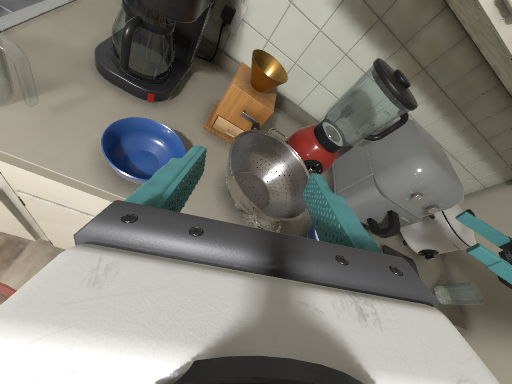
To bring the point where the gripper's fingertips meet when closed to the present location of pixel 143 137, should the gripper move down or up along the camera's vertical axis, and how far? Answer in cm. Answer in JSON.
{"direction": "up", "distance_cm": 10.3}

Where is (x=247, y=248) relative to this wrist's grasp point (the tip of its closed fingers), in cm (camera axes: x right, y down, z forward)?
(-0.4, 3.5, -11.8)

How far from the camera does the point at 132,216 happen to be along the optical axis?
6.7 cm

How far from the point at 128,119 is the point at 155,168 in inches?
4.24

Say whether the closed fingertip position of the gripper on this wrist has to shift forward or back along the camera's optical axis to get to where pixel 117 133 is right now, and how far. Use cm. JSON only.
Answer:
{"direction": "forward", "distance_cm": 23.4}

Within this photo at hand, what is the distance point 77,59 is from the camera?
48.4 cm

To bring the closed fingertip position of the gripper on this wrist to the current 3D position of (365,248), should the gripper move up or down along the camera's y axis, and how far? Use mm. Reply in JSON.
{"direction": "down", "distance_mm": 44}

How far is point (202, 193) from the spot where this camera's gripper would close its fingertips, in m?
0.348

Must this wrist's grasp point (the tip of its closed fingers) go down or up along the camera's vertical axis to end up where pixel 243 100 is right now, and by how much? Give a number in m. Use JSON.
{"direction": "up", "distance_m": 0.209}

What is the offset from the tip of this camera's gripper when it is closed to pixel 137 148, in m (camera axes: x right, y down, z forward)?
(-0.259, -0.078, 0.274)

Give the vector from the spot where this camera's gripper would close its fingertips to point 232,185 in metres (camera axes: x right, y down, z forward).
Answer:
(-0.050, 0.003, 0.256)

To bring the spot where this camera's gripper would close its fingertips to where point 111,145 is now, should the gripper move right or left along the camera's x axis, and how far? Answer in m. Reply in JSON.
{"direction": "left", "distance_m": 0.283}

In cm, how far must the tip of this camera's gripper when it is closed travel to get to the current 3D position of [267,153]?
41.4

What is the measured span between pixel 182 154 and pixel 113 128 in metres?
0.132

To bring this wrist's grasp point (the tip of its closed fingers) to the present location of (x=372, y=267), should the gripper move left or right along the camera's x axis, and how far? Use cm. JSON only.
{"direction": "right", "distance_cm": 4.0}

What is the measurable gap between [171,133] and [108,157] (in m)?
0.136

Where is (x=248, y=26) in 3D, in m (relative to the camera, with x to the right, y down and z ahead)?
(-0.024, -0.526, 0.671)

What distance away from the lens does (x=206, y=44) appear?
2.365 feet

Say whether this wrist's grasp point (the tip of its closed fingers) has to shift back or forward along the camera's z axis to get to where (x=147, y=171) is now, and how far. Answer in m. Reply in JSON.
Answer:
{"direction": "forward", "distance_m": 0.266}

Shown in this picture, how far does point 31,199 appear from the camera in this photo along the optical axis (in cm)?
53.6
